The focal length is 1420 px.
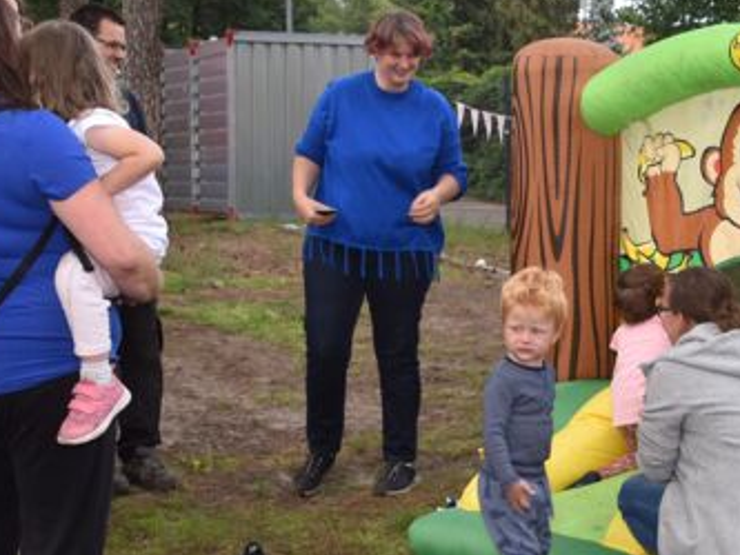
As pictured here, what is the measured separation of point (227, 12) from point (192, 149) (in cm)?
1834

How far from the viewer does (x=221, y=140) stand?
1935cm

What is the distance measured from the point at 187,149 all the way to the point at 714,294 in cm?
1703

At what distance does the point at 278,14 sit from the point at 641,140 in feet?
111

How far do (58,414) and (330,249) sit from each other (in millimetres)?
2776

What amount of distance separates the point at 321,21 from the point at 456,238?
55137mm

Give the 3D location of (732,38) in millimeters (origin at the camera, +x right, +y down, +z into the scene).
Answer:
(1317, -870, 5128)

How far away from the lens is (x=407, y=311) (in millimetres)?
5699

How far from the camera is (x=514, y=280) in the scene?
3991mm

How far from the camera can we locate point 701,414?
12.7ft

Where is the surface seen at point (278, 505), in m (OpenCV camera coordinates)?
(-0.36, 0.90, 5.66)

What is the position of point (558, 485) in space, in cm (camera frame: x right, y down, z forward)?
(69, 76, 514)

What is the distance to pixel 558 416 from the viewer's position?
5556 millimetres

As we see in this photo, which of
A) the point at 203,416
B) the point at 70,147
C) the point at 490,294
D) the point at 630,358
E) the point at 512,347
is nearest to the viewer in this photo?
the point at 70,147

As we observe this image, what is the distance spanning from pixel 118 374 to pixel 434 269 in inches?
51.8

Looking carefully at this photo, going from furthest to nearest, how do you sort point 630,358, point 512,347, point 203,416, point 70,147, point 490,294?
point 490,294 > point 203,416 > point 630,358 > point 512,347 > point 70,147

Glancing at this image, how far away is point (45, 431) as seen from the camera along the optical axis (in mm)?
2942

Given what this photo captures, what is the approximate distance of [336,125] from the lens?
223 inches

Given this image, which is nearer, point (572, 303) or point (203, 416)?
point (572, 303)

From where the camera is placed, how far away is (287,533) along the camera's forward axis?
5.21 m

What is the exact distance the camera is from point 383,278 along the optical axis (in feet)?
18.5

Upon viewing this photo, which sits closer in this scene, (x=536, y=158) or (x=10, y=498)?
(x=10, y=498)

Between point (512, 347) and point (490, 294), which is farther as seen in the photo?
point (490, 294)
